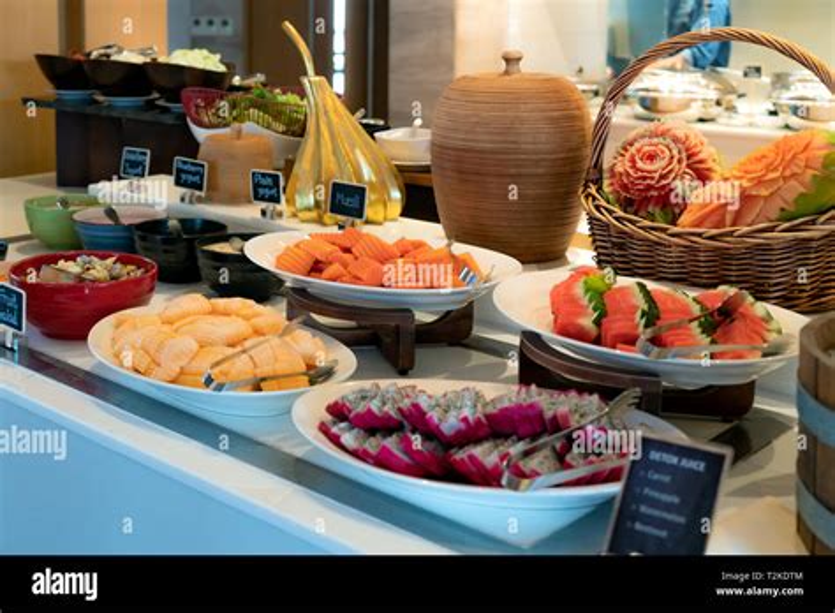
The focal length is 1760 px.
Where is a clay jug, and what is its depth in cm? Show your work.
Location: (511, 161)
Edges: (506, 51), (517, 258)
Apparent size = √((517 - 506)² + (258 - 51)²) = 207 px
Physical size ≈ 31.7 cm
Distance from the camera = focal length × physical size / apparent size = 1760 × 31.7 / 207 = 269.5 cm
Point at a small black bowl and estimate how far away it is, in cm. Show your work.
Location: (175, 247)
Edges: (138, 251), (226, 231)
Apparent size = √((226 - 138)² + (251 - 231)²) = 90 px
Physical size ≈ 14.5 cm
Distance from the camera = focal length × physical size / apparent size = 1760 × 14.5 / 90 = 283.6 cm
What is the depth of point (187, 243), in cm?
280.6
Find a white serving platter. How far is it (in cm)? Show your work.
Location: (465, 499)
Edges: (293, 421), (610, 499)
Apparent size = √((610 - 293)² + (499 - 421)²) = 326 px
Physical size ≈ 35.9 cm
Distance from the camera = focal length × physical size / apparent size = 1760 × 35.9 / 326 = 193.8 cm
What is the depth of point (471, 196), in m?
2.724
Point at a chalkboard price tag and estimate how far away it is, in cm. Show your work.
Location: (668, 499)
Edges: (629, 553), (705, 446)
Apparent size = √((705 - 629)² + (553 - 446)²) = 131 px
Physical size ≈ 13.7 cm
Distance from the camera = focal length × physical size / apparent size = 1760 × 13.7 / 131 = 184.1 cm
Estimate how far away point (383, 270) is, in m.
2.430
